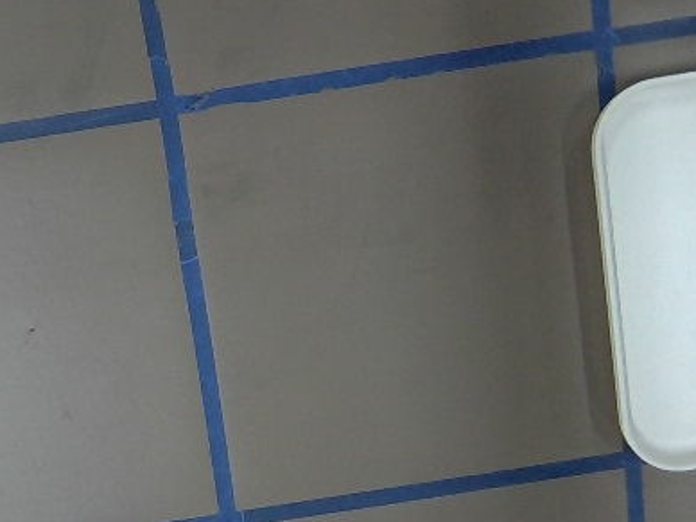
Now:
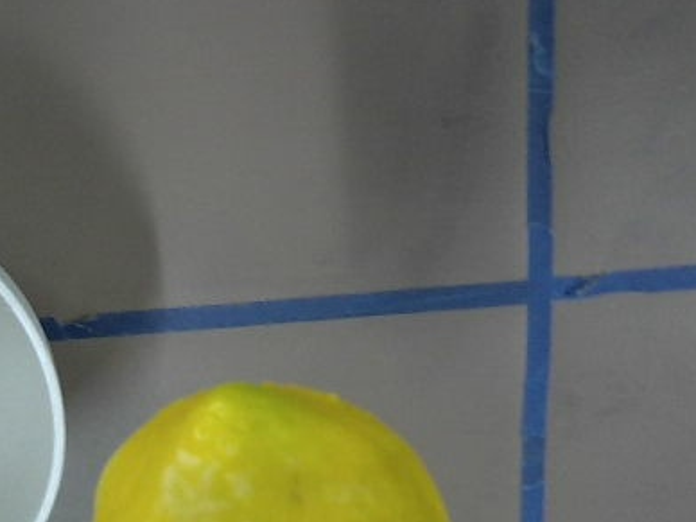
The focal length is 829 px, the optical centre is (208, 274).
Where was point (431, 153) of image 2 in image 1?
[69, 11]
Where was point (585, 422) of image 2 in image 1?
[221, 207]
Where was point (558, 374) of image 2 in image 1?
[193, 170]
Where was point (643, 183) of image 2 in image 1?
[229, 20]
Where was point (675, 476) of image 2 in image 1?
[301, 247]
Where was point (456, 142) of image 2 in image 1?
[86, 1]
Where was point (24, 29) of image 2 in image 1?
out of view
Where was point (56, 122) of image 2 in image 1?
out of view
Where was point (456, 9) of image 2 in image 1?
out of view
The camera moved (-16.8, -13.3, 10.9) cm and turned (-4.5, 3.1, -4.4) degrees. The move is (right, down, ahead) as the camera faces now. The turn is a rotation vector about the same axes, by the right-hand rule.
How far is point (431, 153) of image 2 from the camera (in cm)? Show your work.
In image 1: (69, 11)
Lens distortion: small
Corrected for the turn = (69, 11) rotated by (4.5, -3.1, 4.4) degrees = (42, -78)
Shift in x = 42 − 431 = -389 px
Pixels from centre = 42 − 208 = -166 px
Depth = (focal length × move right − pixels from centre × move ahead) ÷ shift = (829 × (-16.8) − (-166) × 10.9) ÷ (-389) = (-13927.2 − (-1809.4)) ÷ (-389) = -12117.8 ÷ (-389) = 31.2 cm
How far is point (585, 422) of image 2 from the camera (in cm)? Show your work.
In image 1: (221, 207)
Lens distortion: small
Corrected for the turn = (221, 207) rotated by (4.5, -3.1, 4.4) degrees = (184, 140)
Shift in x = 184 − 585 = -401 px
Pixels from centre = 184 − 208 = -24 px
Depth = (focal length × move right − pixels from centre × move ahead) ÷ shift = (829 × (-16.8) − (-24) × 10.9) ÷ (-401) = (-13927.2 − (-261.6)) ÷ (-401) = -13665.6 ÷ (-401) = 34.1 cm
